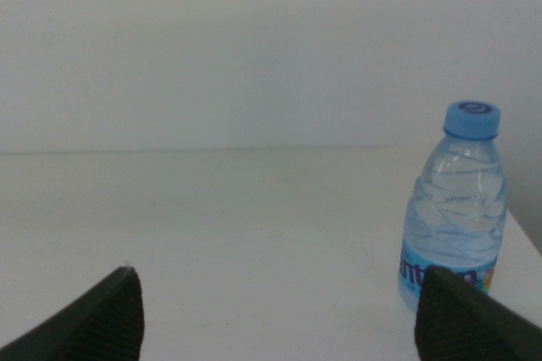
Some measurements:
Work out where to send the fingers, relative to themselves, to reach the blue cap.
right by 12.1 cm, up by 1.1 cm, forward by 16.6 cm
